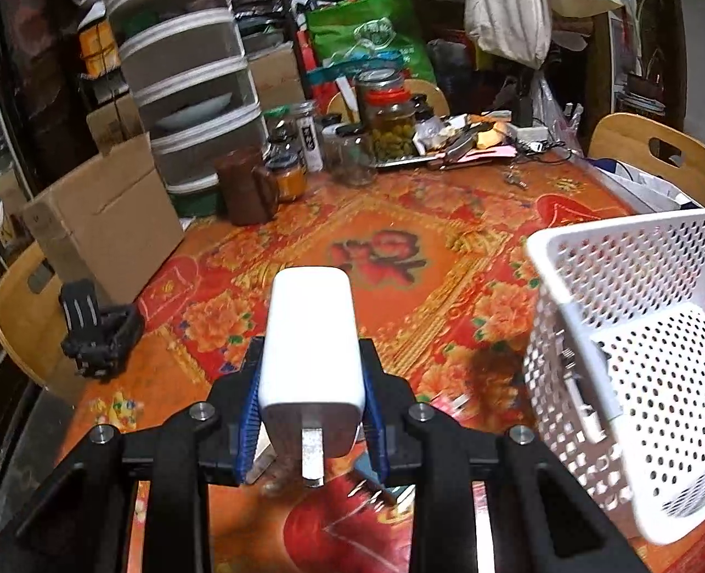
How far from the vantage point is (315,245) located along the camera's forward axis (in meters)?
0.503

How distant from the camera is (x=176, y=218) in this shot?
0.558 meters

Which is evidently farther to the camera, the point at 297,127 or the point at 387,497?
the point at 297,127

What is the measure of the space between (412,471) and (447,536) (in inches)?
0.91

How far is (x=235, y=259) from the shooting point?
1.672 ft

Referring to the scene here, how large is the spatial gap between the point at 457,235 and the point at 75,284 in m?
0.531

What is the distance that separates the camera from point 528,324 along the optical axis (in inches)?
13.08

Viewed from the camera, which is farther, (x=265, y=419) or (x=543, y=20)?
(x=543, y=20)

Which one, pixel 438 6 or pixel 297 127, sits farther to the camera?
pixel 438 6

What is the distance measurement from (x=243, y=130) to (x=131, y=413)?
0.547 meters

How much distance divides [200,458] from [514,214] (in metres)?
0.545

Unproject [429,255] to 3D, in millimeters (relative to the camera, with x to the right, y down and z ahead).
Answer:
(105, -41, 448)

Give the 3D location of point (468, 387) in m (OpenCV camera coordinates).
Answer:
(0.109, 0.094, 0.292)

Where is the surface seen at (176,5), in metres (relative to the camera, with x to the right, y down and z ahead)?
(-0.311, -0.522, 0.399)

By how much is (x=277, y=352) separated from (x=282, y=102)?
104.2cm

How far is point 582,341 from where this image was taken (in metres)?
0.152

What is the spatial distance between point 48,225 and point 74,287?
109mm

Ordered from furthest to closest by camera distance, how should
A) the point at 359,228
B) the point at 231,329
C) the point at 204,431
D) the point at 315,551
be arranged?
the point at 359,228 → the point at 231,329 → the point at 315,551 → the point at 204,431

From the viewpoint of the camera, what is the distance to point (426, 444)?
72 mm

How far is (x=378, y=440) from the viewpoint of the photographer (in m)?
0.077

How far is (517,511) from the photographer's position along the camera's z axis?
0.053 metres

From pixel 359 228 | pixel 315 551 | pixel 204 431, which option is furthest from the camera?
pixel 359 228

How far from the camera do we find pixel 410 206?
1.819ft
